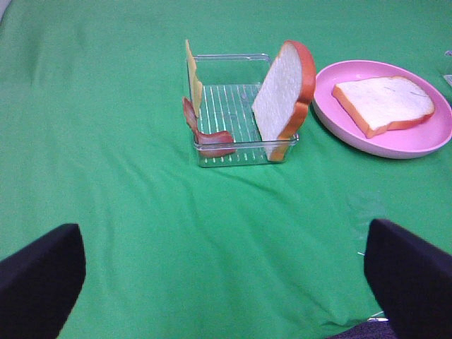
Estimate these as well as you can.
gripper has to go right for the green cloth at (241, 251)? yes
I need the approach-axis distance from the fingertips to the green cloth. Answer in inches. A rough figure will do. 9
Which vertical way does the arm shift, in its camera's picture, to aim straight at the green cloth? down
